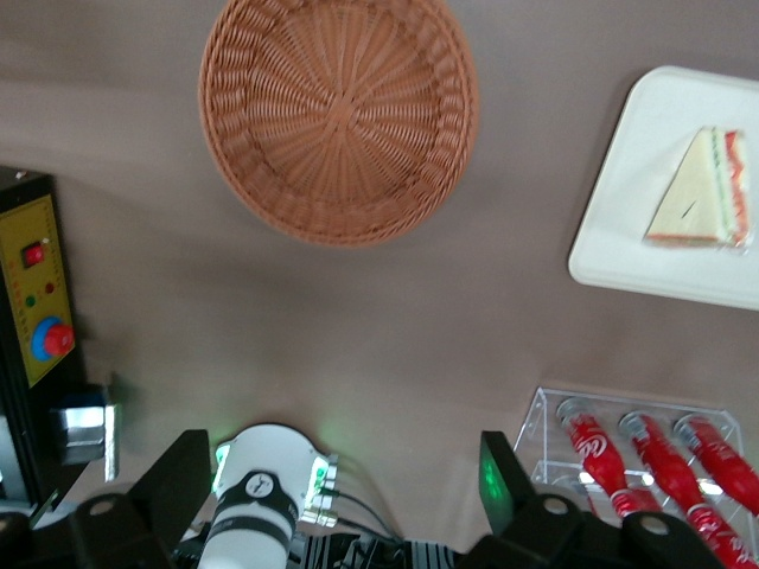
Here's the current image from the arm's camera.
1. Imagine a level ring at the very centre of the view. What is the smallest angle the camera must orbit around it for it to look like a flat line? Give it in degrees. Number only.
64
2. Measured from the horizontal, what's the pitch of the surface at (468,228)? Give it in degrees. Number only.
0
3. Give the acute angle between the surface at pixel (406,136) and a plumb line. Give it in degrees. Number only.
88
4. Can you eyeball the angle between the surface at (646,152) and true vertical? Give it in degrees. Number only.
89
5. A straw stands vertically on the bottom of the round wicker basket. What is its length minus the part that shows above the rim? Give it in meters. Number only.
0.048
